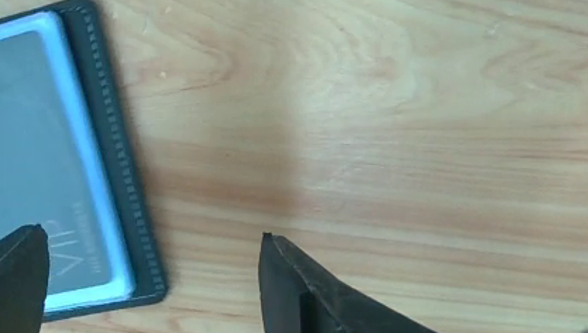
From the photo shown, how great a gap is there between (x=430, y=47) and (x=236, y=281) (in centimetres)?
9.8

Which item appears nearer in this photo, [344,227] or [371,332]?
[371,332]

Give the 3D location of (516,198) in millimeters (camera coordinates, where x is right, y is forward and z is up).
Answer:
(70, 211, -10)

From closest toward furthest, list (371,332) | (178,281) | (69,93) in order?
(371,332)
(69,93)
(178,281)

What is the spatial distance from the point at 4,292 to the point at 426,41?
0.478 ft

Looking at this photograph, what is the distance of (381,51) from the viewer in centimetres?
19.8

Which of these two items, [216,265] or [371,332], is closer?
[371,332]

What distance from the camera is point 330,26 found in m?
0.195

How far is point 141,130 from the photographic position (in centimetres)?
19.5

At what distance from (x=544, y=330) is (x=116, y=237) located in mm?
147

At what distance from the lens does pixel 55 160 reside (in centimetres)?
18.6

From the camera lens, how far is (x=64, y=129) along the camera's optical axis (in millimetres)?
185

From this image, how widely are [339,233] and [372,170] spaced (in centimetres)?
2.4

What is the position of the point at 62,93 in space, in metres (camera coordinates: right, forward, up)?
(-0.073, 0.183, 0.023)

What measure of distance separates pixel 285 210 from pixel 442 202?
0.050 m

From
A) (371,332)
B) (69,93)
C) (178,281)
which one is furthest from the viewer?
(178,281)

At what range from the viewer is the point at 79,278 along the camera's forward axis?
19.4cm

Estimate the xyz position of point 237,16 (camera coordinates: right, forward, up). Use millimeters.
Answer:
(-18, 191, 47)

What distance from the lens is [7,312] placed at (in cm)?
10.8

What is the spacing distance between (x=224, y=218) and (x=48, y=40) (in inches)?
3.21

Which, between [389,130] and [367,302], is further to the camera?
[389,130]

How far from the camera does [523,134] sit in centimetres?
20.7

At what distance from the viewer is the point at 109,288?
19.6 cm
